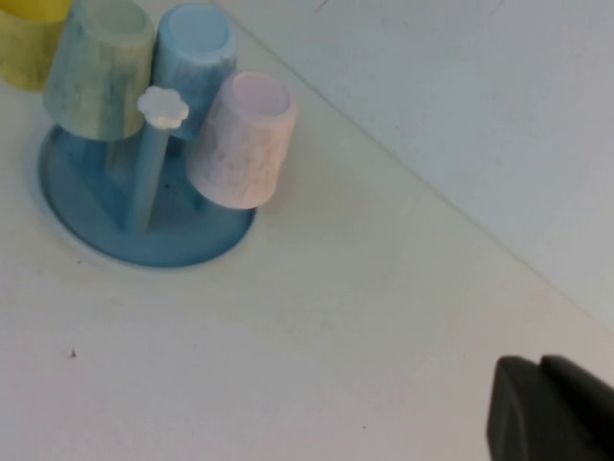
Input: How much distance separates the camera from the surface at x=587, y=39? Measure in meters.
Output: 0.507
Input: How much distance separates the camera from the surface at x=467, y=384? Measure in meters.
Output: 0.533
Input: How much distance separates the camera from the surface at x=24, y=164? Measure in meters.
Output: 0.481
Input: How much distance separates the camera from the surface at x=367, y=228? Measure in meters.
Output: 0.595
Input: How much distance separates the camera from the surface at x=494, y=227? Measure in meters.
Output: 0.668
